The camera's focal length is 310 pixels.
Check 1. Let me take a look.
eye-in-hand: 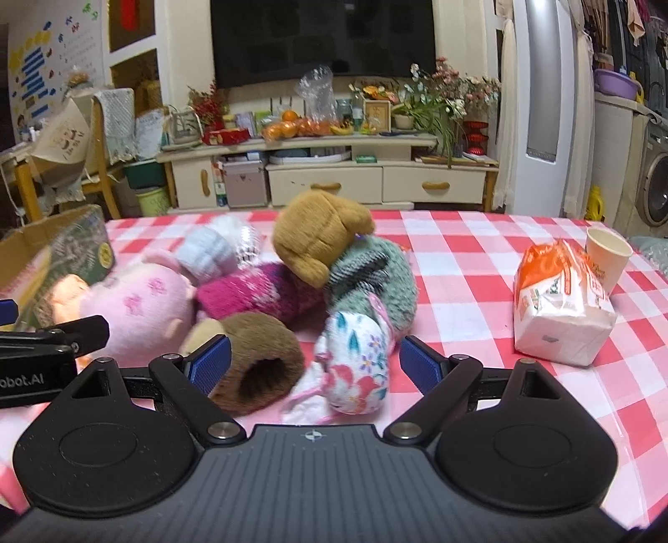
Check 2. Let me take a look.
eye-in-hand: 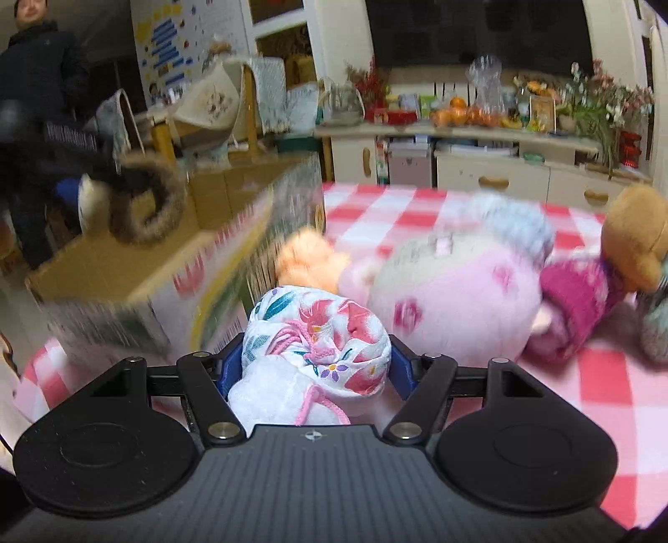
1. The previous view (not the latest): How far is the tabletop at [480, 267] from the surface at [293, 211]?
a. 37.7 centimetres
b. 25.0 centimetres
b. 25.0 centimetres
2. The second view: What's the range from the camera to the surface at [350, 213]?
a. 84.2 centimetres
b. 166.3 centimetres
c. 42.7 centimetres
c. 42.7 centimetres
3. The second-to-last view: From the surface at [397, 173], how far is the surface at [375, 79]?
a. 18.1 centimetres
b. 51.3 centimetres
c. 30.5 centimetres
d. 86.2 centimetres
b. 51.3 centimetres
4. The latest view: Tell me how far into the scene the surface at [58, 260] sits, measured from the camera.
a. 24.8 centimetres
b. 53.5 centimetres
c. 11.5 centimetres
a. 24.8 centimetres
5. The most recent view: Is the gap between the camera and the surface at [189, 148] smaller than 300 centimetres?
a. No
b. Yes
b. Yes
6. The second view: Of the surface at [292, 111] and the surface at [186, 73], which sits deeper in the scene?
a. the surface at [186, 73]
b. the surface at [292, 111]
a. the surface at [186, 73]
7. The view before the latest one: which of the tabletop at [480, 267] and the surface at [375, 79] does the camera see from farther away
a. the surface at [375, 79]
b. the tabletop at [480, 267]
a. the surface at [375, 79]
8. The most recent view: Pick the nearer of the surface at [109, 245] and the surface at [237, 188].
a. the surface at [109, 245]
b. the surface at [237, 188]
a. the surface at [109, 245]
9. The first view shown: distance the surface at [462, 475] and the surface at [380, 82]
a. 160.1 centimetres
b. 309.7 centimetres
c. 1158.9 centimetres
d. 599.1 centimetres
a. 160.1 centimetres
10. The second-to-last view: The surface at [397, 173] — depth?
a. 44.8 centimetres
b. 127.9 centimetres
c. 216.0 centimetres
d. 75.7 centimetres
b. 127.9 centimetres
